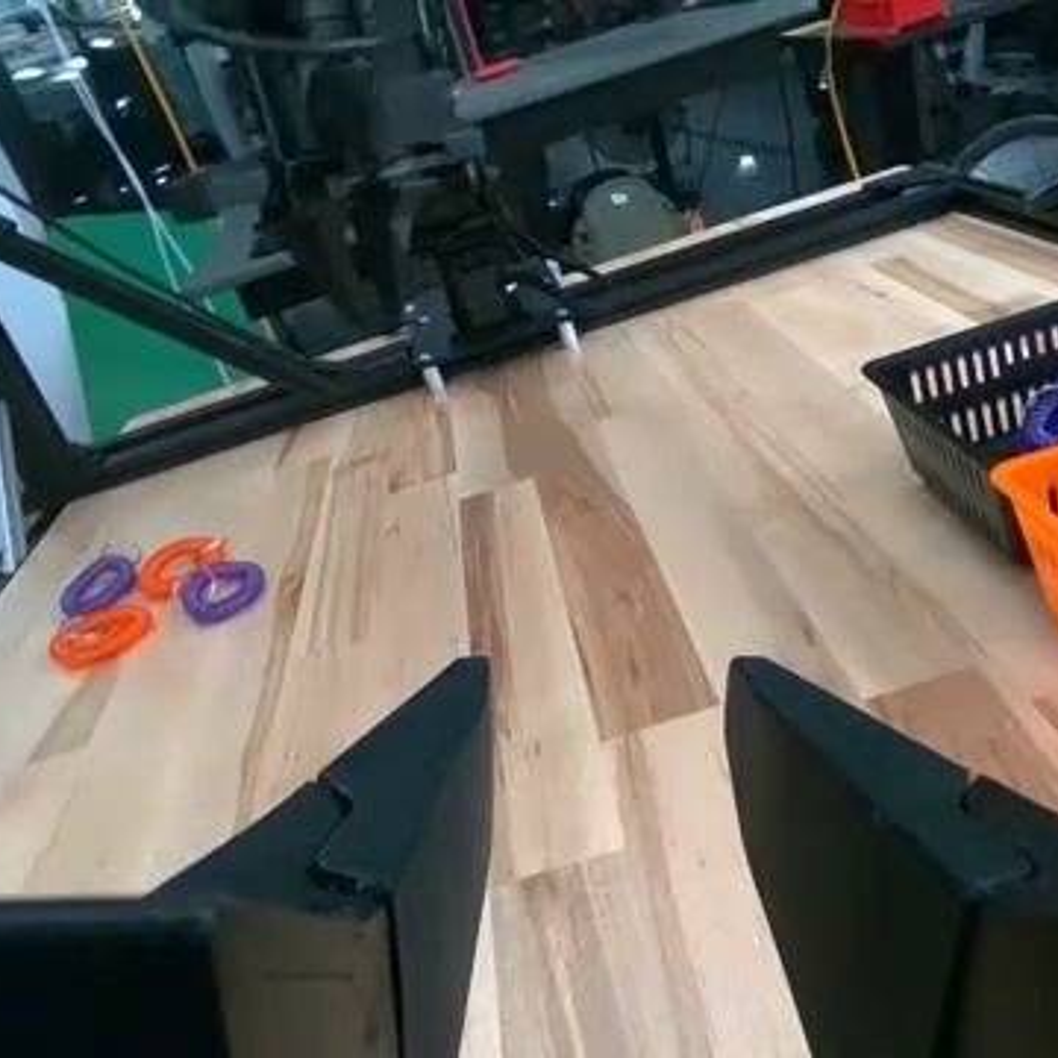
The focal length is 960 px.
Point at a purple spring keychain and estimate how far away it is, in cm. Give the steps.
Pixel: (218, 589)
Edges: (187, 607), (261, 571)
Size in the image = sqrt((261 - 187)^2 + (607 - 571)^2) = 82 px
Physical size ≈ 4.2 cm
Distance from the camera = focal length * physical size / size in the image = 960 * 4.2 / 82 = 49.2 cm
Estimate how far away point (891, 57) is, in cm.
258.8
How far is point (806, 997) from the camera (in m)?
0.085
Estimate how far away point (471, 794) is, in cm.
8.4
